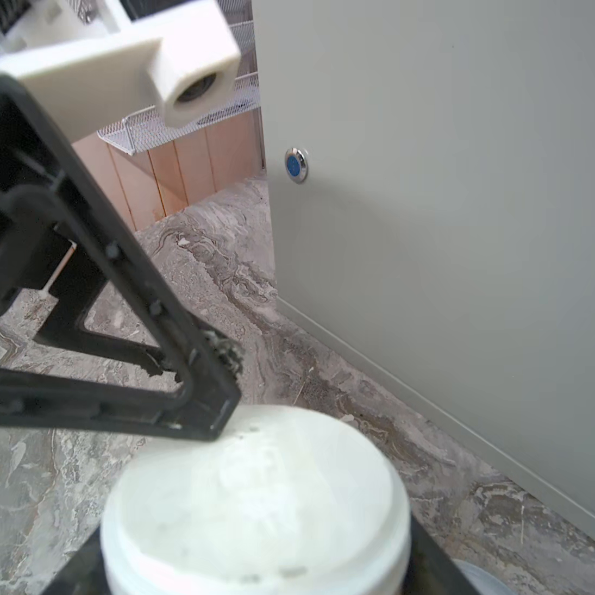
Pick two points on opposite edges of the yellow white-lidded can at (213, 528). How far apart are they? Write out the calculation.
Actual size: about 5.9 cm
Opposite edges: (100, 528), (409, 528)
Apparent size = 409 - 100 = 309 px
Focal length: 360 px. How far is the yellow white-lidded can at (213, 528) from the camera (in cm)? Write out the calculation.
Distance = focal length * actual size / apparent size = 360 * 5.9 / 309 = 6.9 cm
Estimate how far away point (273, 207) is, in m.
0.358
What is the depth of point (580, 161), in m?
0.160
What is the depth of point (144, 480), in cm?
7.9
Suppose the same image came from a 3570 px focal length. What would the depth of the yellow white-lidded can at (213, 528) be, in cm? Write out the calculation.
Distance = focal length * actual size / apparent size = 3570 * 5.9 / 309 = 68.2 cm
